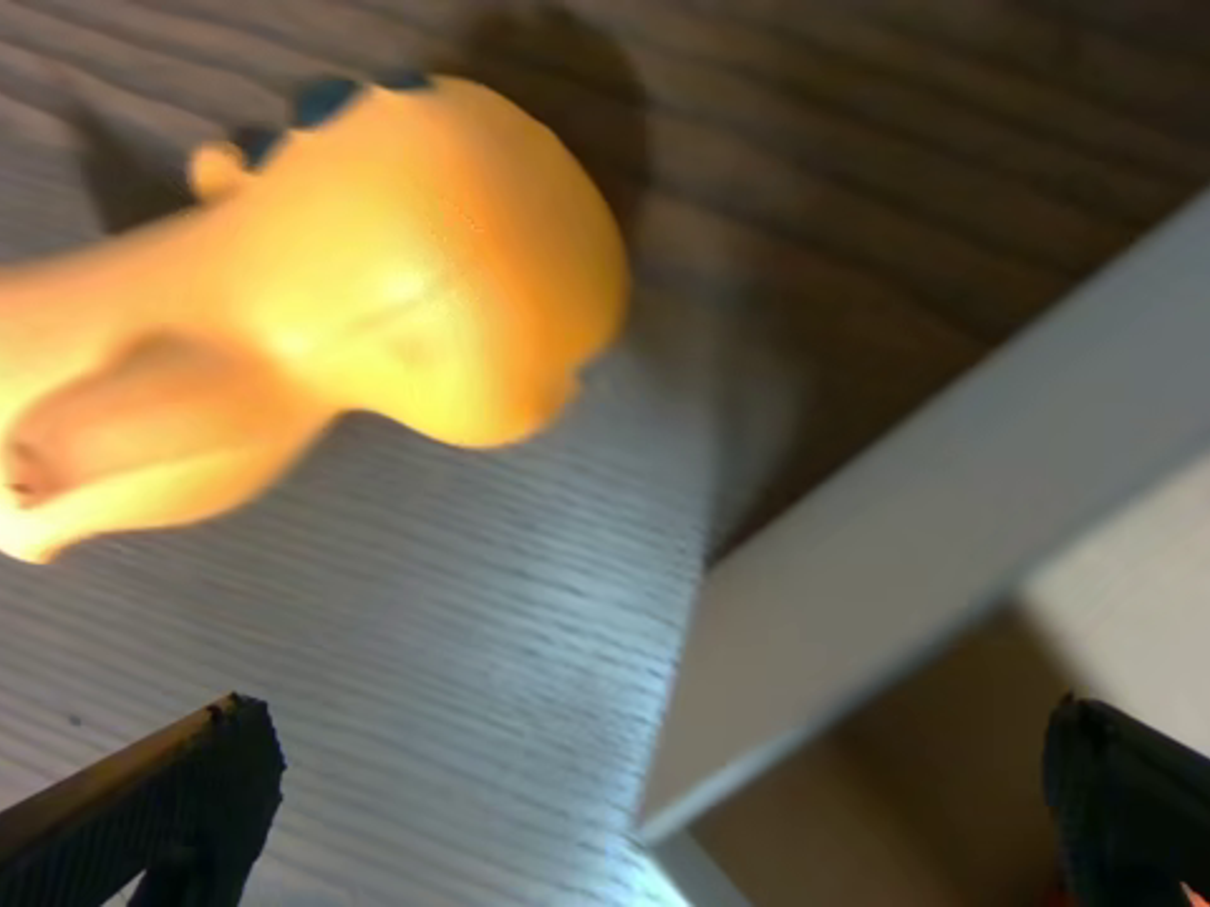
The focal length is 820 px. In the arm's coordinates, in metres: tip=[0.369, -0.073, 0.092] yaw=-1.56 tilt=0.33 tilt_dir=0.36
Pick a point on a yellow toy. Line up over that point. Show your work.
Yellow toy: at (384, 275)
Where the gripper would land: (697, 533)
Offset right in the picture ≈ -0.048 m
Offset up in the picture ≈ 0.057 m
Picture right, in the arm's axes = (cos(yaw), sin(yaw)) = (cos(-1.56), sin(-1.56)) = (0.011, -1.000)
Picture up, in the arm's axes = (-sin(yaw), cos(yaw)) = (1.000, 0.011)
Move = offset right × picture right + offset up × picture up = -0.048 × (0.011, -1.000) + 0.057 × (1.000, 0.011) = (0.056, 0.049) m
New position = tip + move = (0.369, -0.073) + (0.056, 0.049) = (0.425, -0.024) m
Length of the move = √(0.056² + 0.049²) = 0.074 m
Lined up before moving (within 0.02 m)? 0.074 ≥ 0.02, so no
